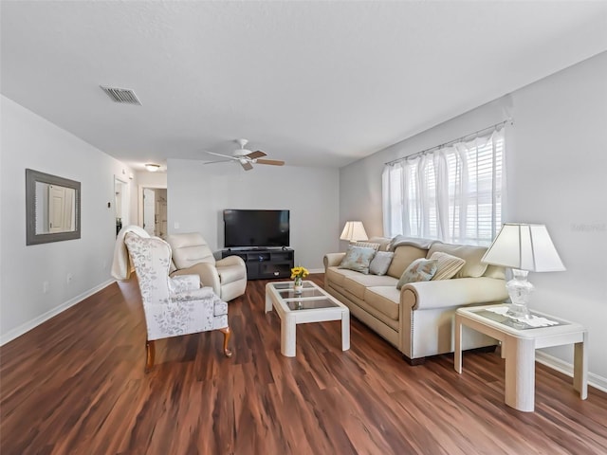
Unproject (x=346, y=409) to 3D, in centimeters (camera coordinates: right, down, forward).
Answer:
(27, 116, 181)

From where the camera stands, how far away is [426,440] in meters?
1.55

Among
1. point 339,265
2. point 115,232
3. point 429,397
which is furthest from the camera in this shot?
point 115,232

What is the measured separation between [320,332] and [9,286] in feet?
10.3

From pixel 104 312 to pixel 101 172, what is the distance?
247 cm

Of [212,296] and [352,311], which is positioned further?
[352,311]

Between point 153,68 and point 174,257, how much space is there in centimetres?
250

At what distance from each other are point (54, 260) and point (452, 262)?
456cm

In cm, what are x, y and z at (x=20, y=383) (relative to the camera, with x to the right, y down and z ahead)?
(-208, 114, 209)

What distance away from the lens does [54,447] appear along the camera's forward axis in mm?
1497

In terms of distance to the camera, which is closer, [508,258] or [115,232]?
[508,258]

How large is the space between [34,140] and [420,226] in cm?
476

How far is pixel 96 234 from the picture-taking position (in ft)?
15.3

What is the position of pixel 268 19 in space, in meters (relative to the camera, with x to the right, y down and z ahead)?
(-0.20, -1.22, 1.67)

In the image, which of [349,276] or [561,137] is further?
[349,276]

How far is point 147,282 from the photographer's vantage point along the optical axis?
2258mm

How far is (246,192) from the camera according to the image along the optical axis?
19.3 ft

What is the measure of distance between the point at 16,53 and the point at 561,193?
13.8ft

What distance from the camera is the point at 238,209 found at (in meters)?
5.82

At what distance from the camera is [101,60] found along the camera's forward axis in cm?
207

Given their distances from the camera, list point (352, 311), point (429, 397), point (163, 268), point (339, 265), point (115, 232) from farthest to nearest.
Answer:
point (115, 232)
point (339, 265)
point (352, 311)
point (163, 268)
point (429, 397)

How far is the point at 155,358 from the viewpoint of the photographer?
2473 mm

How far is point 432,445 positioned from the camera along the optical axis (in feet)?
4.96
